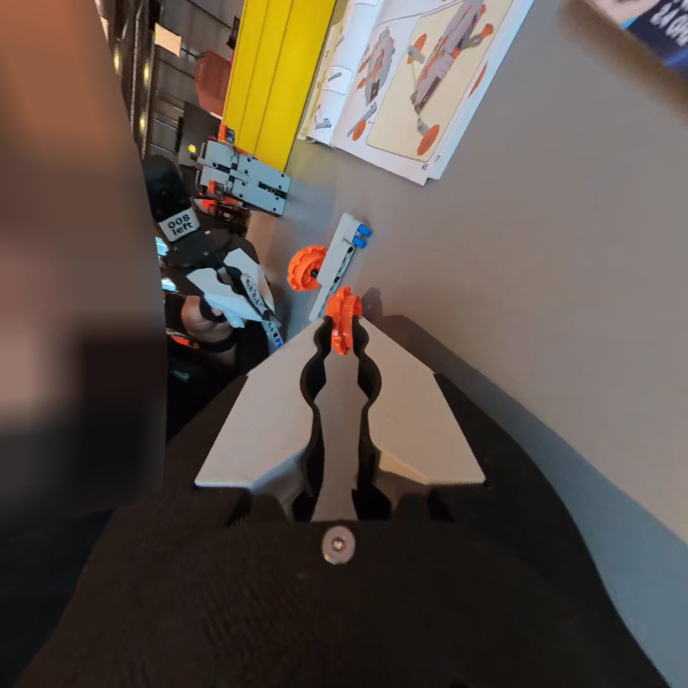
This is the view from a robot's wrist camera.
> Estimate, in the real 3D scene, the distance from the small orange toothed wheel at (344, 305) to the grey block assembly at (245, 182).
13.7 inches
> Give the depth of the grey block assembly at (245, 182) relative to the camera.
15.8 inches
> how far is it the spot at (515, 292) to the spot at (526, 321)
0.4 inches
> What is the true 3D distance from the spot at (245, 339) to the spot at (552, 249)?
14.1 inches
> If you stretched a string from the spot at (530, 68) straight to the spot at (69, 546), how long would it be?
15.7 inches
